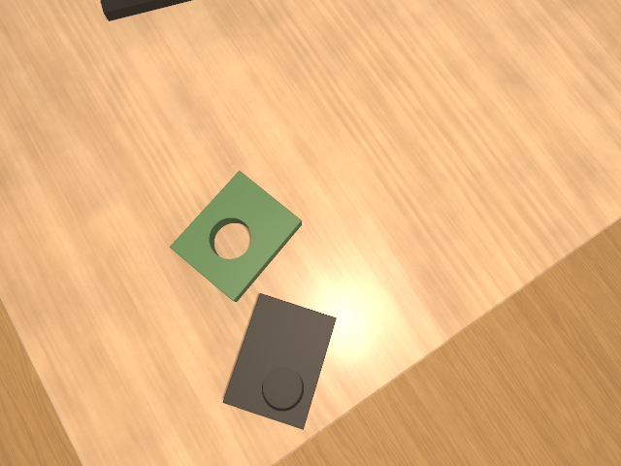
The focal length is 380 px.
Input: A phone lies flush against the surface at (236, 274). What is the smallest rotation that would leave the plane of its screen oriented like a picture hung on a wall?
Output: 90 degrees.
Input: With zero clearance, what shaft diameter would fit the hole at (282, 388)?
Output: 3.0 cm.
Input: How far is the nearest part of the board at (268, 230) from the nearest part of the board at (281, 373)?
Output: 1.1 cm.
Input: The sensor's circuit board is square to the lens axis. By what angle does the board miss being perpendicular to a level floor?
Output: 78 degrees.
